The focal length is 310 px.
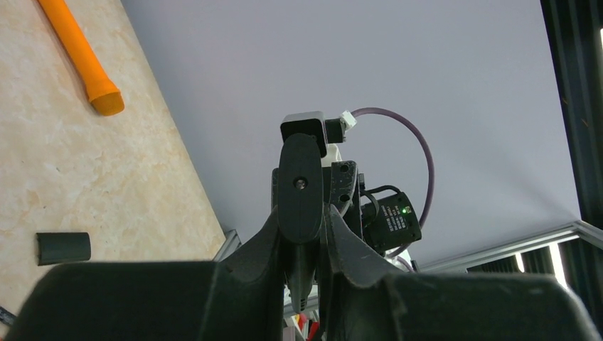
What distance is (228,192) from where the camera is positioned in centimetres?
87.9

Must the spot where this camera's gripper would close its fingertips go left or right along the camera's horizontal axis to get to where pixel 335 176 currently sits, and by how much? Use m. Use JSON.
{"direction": "right", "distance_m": 0.024}

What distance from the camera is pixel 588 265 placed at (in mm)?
1742

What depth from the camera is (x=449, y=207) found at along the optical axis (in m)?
0.857

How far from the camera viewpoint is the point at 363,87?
0.789 metres

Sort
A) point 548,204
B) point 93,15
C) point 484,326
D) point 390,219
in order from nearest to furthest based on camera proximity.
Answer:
point 484,326, point 390,219, point 93,15, point 548,204

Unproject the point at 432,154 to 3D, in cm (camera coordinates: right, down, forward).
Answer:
(33.8, -4.3, 82.2)

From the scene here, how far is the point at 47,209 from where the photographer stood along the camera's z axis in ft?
1.269

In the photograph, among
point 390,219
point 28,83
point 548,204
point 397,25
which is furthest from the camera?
point 548,204

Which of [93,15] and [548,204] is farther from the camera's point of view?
[548,204]

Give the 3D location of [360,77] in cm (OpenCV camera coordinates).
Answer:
(13.9, -23.7, 78.4)

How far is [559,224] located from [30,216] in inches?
45.38

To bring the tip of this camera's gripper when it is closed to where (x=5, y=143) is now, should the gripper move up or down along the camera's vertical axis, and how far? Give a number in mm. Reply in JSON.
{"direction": "up", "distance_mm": 51}

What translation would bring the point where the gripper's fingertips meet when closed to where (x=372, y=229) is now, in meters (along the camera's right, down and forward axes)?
(0.070, 0.043, 0.175)

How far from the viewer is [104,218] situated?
46.9 centimetres

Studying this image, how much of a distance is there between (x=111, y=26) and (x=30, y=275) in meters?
0.533

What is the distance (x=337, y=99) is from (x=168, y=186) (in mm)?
459

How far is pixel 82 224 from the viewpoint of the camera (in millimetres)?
429

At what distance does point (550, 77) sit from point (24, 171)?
3.472 ft

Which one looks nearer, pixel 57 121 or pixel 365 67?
pixel 57 121

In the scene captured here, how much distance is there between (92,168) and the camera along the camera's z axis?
1.569 ft

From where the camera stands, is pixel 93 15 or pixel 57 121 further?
pixel 93 15

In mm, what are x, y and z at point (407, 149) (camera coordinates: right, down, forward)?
(269, -56, 823)

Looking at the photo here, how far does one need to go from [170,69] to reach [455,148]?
2.568 feet

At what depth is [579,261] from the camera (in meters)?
1.753

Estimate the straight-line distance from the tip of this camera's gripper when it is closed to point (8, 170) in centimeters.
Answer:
40.9

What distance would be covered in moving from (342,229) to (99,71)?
562 millimetres
